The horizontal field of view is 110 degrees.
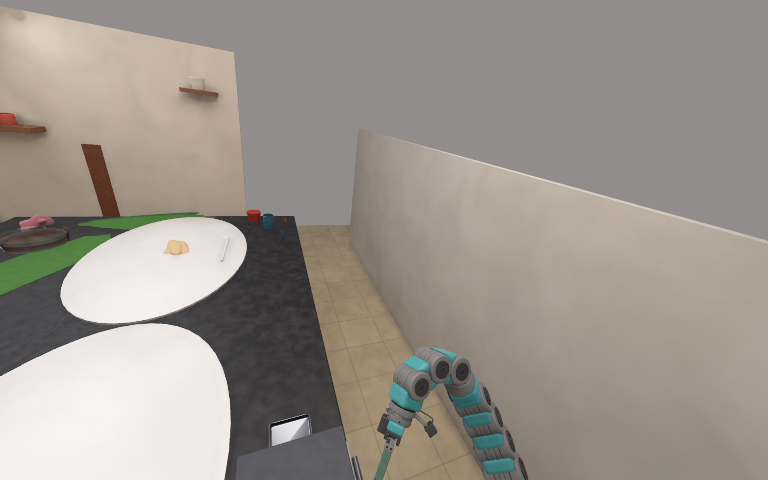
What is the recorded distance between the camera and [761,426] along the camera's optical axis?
2.094 ft

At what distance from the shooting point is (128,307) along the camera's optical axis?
4.091 ft

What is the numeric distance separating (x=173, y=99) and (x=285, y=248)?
1.660 meters

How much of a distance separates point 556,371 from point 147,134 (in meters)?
3.331

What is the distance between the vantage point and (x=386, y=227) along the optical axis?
2700mm

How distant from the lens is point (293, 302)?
1472 mm

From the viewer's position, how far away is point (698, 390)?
0.732m

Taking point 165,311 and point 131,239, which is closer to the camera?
point 165,311

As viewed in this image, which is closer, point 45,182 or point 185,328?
point 185,328

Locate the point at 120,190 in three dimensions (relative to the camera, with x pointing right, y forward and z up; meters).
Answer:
(-2.362, 2.426, 0.444)

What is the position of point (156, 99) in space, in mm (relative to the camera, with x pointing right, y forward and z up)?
(-1897, 2257, 1172)

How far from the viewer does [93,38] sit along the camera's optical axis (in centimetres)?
199.4

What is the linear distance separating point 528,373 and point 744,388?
0.658 meters

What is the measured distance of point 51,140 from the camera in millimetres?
2138

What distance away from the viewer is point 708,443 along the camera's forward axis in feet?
2.357

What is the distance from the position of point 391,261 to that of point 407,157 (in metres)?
0.975

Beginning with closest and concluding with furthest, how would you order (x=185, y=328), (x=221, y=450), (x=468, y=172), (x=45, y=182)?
(x=221, y=450) → (x=185, y=328) → (x=468, y=172) → (x=45, y=182)

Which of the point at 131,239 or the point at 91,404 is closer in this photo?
the point at 91,404

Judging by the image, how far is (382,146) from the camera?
8.918ft

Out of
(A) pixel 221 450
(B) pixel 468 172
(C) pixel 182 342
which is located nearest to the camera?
(A) pixel 221 450

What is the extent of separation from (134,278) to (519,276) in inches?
77.17

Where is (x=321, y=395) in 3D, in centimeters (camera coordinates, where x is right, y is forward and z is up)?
(-23.4, 101.2, -58.1)

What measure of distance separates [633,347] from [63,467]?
166.4cm
